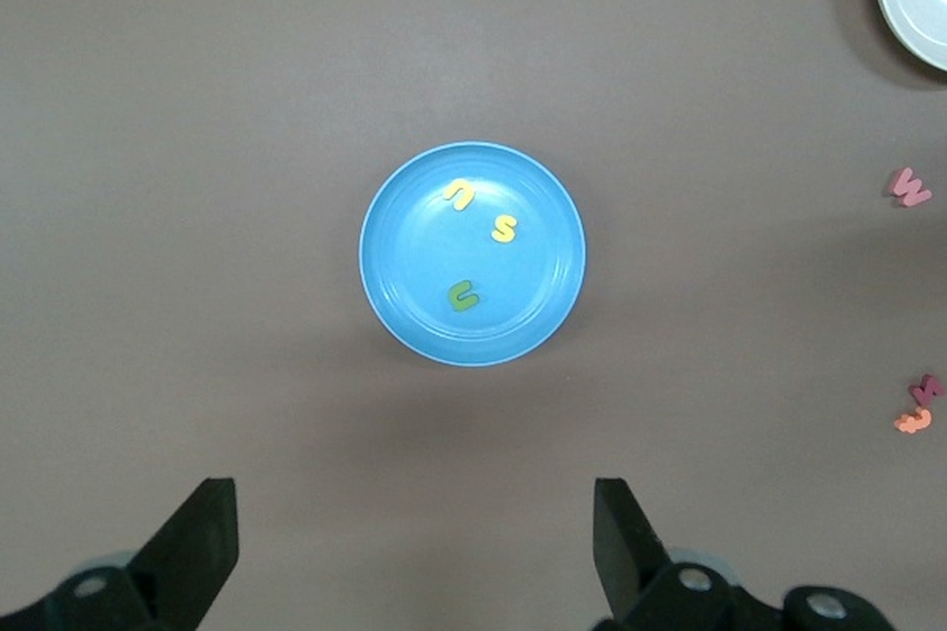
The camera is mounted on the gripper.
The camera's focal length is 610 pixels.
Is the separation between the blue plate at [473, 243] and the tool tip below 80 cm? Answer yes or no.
Yes

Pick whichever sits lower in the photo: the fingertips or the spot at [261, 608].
The spot at [261, 608]

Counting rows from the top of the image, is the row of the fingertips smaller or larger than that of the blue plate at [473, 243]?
Larger

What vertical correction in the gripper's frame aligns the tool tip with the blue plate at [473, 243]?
4.5 cm up

